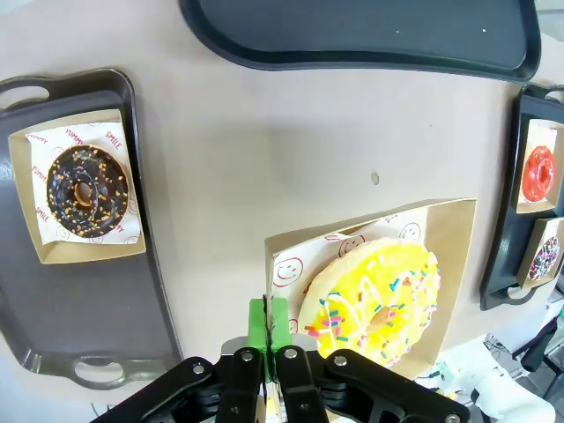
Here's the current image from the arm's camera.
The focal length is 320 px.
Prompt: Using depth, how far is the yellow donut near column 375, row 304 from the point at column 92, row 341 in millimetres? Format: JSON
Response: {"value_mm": 396}

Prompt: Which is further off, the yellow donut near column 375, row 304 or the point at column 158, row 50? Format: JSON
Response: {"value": "point at column 158, row 50"}

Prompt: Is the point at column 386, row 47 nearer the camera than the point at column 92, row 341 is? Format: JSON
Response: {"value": true}

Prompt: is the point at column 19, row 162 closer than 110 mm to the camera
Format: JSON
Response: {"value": false}

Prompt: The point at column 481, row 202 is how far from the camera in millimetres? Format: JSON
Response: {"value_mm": 408}

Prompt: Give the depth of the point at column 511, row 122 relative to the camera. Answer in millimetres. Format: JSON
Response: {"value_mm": 365}

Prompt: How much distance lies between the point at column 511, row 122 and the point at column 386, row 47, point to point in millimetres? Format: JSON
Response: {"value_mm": 234}

